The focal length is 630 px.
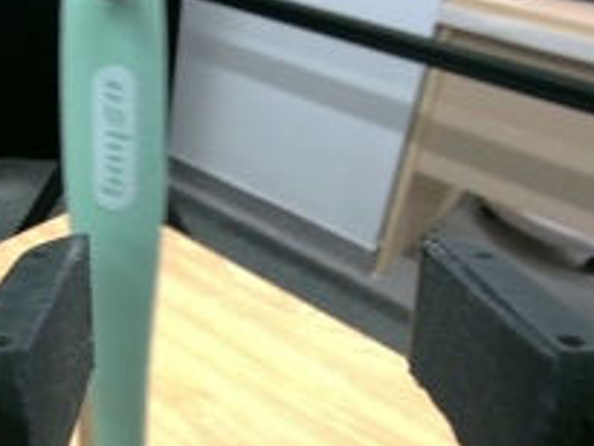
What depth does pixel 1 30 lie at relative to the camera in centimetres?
161.0

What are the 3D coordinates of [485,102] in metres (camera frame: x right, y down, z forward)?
(0.401, -0.261, 1.454)

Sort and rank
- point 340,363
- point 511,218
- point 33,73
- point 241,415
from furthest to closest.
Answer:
1. point 511,218
2. point 33,73
3. point 340,363
4. point 241,415

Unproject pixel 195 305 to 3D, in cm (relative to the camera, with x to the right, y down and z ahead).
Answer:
(-10.3, 8.3, 62.5)

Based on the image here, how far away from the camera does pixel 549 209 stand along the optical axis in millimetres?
1471

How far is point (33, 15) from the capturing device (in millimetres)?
1685

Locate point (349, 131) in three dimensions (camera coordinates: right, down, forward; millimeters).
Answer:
(124, -229, 1633)

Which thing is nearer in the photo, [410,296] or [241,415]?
[241,415]

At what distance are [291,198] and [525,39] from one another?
2.411 ft

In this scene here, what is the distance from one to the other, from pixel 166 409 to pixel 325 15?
910 millimetres

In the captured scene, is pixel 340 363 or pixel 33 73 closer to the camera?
pixel 340 363

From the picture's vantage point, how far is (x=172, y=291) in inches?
25.03

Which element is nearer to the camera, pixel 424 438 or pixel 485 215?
pixel 424 438

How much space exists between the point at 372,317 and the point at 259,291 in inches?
39.38

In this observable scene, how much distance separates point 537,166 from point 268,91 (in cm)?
68.9

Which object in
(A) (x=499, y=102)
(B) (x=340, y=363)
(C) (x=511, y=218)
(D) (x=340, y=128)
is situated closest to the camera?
(B) (x=340, y=363)

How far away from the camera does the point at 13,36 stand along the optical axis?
5.431 ft

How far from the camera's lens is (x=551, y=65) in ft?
4.371

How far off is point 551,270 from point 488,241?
0.187 m

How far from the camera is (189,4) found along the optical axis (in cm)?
175.1

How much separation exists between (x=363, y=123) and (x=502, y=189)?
1.168 feet

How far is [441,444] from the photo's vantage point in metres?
0.532

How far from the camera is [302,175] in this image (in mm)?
1762
